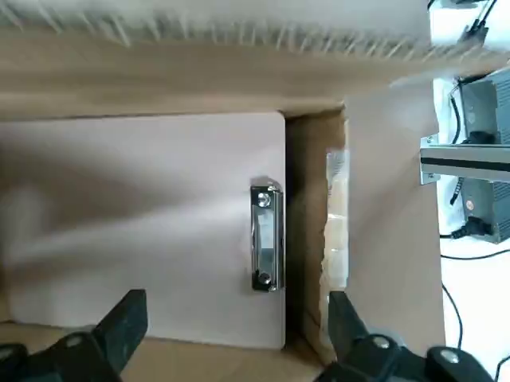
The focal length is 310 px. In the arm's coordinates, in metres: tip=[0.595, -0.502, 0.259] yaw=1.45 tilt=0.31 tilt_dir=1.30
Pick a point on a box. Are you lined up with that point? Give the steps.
Box: at (179, 67)
Spot straight below the gripper: (216, 249)
Offset right in the image ≈ -0.025 m
Offset up in the image ≈ 0.105 m
Image right, in the arm's axes = (cos(yaw), sin(yaw)) = (cos(1.45), sin(1.45)) = (0.121, 0.993)
Image up, in the arm's axes = (-sin(yaw), cos(yaw)) = (-0.993, 0.121)
Move = offset right · image right + offset up · image up = -0.025 · (0.121, 0.993) + 0.105 · (-0.993, 0.121) = (-0.107, -0.012) m
Target = tip + move = (0.595, -0.502) + (-0.107, -0.012) = (0.488, -0.514) m
Distance to move = √((-0.107)² + (-0.012)²) = 0.108 m
Lined up (within 0.02 m)? 0.108 ≥ 0.02, so no
